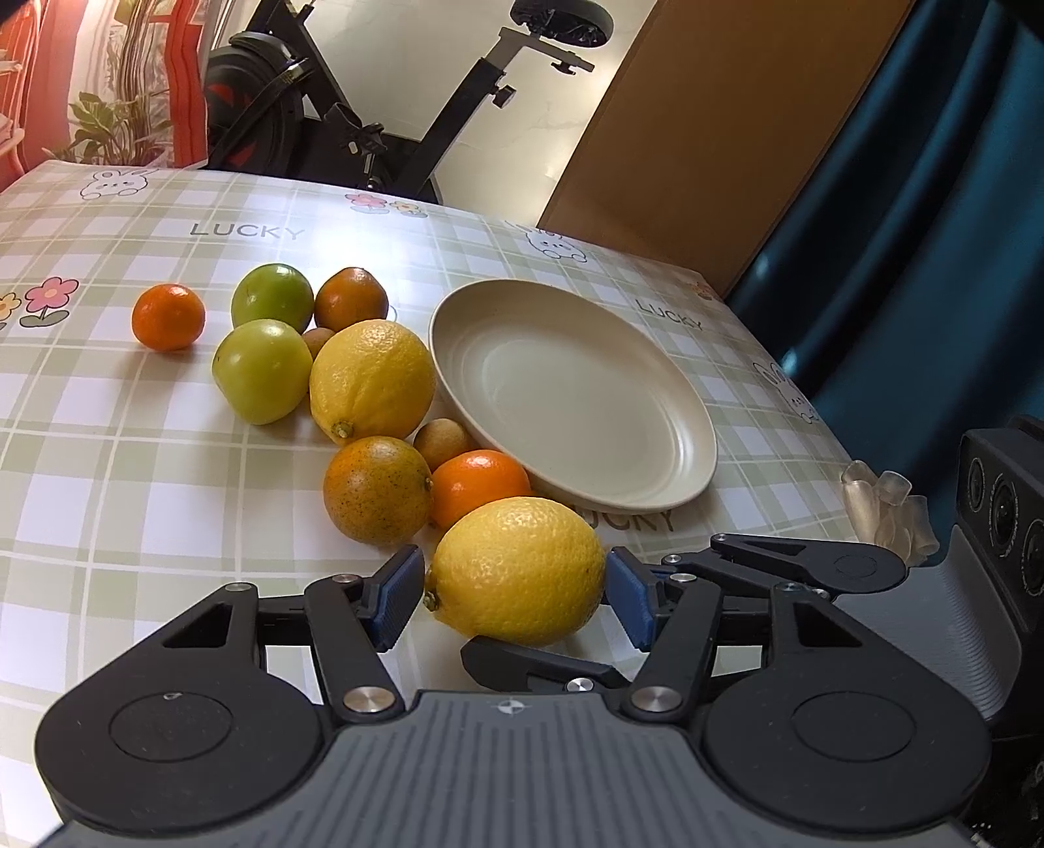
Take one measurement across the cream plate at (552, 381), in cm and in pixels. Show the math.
True size ~ 18.9 cm
Edges: (442, 301), (702, 490)
Size in the image = sqrt((702 - 442)**2 + (490 - 301)**2) = 321 px
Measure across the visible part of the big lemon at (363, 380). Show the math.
True size ~ 5.5 cm
Edges: (309, 387), (435, 373)
Size in the image = sqrt((435 - 309)**2 + (387 - 373)**2) = 127 px
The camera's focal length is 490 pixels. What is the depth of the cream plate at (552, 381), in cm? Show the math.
Depth = focal length * true size / size in the image = 490 * 18.9 / 321 = 28.9 cm
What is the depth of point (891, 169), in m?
0.433
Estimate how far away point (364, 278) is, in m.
0.243
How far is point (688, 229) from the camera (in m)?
0.644
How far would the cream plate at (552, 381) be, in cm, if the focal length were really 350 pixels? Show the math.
Depth = focal length * true size / size in the image = 350 * 18.9 / 321 = 20.6 cm
